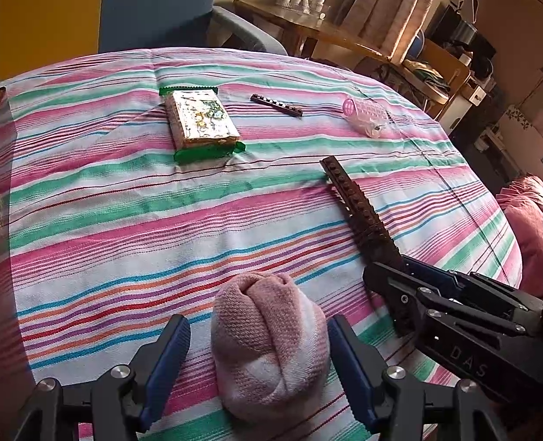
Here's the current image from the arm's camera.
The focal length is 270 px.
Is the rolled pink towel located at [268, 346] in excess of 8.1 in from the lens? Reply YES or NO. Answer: NO
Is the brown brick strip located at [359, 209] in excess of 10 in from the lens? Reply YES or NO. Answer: NO
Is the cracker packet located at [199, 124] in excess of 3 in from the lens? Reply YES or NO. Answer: YES
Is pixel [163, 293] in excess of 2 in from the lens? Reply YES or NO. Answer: YES
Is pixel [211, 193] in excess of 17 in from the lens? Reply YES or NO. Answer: NO
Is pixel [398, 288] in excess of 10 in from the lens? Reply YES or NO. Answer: NO
